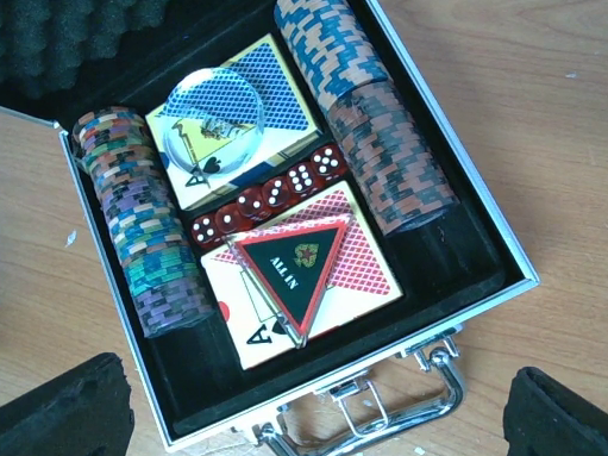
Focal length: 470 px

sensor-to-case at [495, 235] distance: 8.2 inches
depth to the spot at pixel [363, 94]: 8.7 inches
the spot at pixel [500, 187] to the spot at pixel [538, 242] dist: 1.3 inches
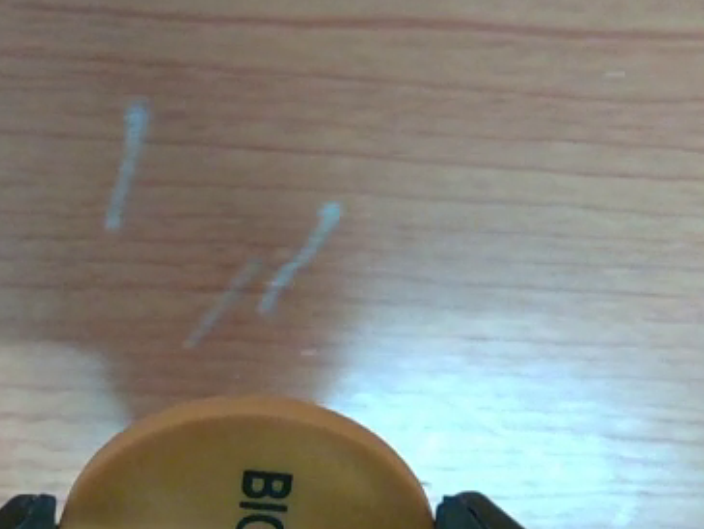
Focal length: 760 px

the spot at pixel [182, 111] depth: 4.2 inches
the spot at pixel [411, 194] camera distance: 4.6 inches
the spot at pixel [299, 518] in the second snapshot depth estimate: 3.5 inches
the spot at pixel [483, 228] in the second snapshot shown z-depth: 4.8 inches
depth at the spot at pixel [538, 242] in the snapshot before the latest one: 9.0 inches
